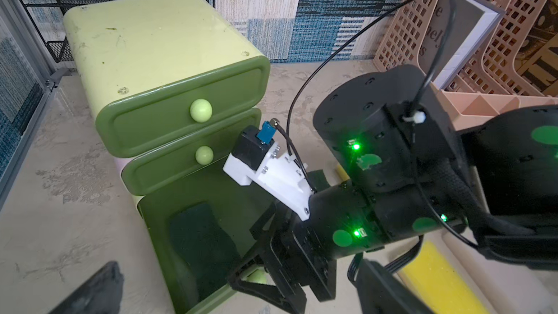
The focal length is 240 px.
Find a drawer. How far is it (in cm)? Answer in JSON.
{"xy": [169, 162], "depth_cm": 31.5}
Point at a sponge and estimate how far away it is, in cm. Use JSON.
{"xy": [430, 277], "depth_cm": 33.7}
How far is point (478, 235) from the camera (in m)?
0.142
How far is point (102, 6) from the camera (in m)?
0.340
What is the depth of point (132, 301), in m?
0.310
